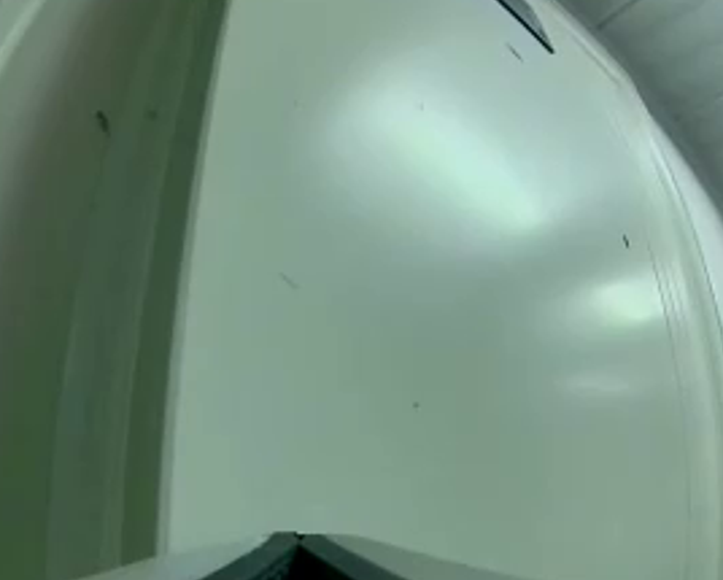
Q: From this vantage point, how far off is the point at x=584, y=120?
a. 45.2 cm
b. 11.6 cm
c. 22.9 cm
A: a
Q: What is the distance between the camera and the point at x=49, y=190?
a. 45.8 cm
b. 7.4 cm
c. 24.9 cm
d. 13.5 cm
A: d
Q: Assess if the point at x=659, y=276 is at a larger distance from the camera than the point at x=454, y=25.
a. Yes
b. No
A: a
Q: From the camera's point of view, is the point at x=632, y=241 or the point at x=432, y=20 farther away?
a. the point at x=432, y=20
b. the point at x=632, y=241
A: b
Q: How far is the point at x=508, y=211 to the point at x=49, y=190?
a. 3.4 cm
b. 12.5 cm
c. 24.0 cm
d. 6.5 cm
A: c
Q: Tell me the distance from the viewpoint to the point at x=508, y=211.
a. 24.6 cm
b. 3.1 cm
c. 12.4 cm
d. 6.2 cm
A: a
